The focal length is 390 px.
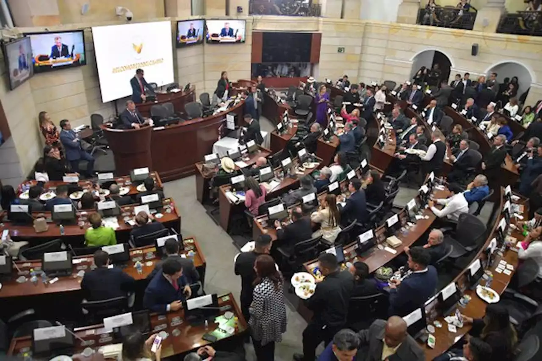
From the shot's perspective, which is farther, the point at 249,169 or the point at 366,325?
the point at 249,169

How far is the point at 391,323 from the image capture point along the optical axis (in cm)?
363

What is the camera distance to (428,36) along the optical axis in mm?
15961

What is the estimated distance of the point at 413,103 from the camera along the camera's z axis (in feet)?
44.4

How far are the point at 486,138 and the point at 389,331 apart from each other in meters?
8.63

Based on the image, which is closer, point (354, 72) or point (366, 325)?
point (366, 325)

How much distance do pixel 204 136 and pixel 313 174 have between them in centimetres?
324

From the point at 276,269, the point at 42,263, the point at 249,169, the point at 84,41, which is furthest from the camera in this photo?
the point at 84,41

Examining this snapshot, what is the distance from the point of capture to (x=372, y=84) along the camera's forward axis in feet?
50.2

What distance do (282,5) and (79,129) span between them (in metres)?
10.7

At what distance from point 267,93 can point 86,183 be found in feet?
26.1

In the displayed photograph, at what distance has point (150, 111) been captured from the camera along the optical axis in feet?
38.7

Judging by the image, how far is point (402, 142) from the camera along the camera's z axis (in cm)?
1027

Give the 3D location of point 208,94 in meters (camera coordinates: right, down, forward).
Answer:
(-2.11, -2.88, 13.17)

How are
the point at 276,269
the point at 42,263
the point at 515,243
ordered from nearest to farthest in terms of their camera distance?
the point at 276,269
the point at 42,263
the point at 515,243

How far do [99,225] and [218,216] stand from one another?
9.75ft

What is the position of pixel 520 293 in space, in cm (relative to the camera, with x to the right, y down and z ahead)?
(342, 156, 539)

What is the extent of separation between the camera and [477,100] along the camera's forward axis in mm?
13453

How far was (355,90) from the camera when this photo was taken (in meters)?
13.8

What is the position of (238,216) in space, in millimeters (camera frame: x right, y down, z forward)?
(-633, 694, 7574)

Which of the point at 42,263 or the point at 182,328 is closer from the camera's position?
the point at 182,328

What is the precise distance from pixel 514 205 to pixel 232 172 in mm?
5481

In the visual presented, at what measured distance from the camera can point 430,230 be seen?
22.6ft
